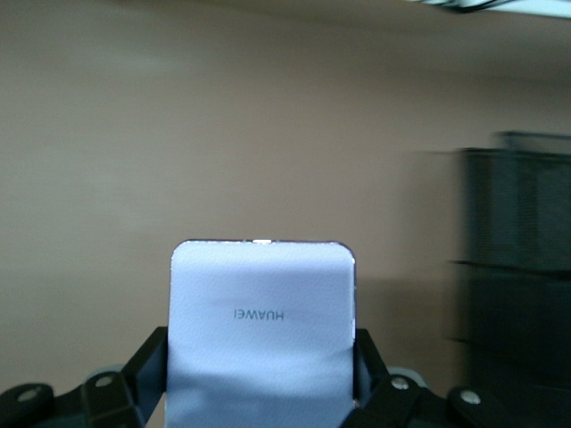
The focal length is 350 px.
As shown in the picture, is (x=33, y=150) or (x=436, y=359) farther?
(x=436, y=359)

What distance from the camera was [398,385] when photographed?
0.107 metres

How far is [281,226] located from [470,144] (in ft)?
0.827

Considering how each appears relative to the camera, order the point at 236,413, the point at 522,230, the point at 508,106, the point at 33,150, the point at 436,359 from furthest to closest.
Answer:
the point at 508,106, the point at 436,359, the point at 33,150, the point at 522,230, the point at 236,413

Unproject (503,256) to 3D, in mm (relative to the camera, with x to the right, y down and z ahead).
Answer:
(202, 38, 320)

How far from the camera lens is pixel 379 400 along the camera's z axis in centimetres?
10.1

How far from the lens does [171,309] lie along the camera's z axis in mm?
142

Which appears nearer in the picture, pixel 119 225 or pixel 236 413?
pixel 236 413

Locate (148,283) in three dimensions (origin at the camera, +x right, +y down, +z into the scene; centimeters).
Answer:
(-14.6, 7.1, 36.1)

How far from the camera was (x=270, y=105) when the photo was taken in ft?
1.278

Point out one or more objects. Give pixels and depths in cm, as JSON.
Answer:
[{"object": "small pale lavender-white phone", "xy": [260, 313], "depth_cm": 13.7}, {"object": "rack", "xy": [517, 267], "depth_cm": 30.3}]

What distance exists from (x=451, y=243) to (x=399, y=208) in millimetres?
76

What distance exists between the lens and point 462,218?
0.407 meters

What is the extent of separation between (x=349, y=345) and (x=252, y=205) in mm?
261

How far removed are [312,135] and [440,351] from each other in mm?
288

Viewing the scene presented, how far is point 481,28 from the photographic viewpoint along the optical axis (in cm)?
42.9

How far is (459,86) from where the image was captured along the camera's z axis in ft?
1.376

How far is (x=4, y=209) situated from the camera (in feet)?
1.145
